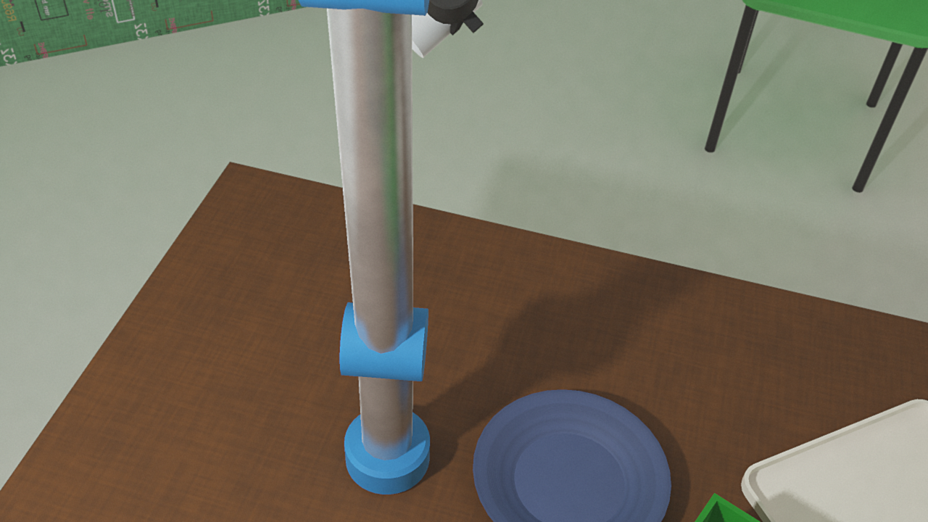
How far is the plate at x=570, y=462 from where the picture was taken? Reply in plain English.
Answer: It's about 91.3 centimeters away.
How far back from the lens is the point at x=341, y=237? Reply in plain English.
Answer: I'd estimate 110.7 centimeters.
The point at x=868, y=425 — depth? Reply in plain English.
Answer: The point at x=868, y=425 sits about 95.8 centimeters away.
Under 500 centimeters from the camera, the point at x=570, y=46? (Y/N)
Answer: Y
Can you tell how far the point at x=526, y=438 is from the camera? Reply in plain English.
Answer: Somewhere near 92.7 centimeters.
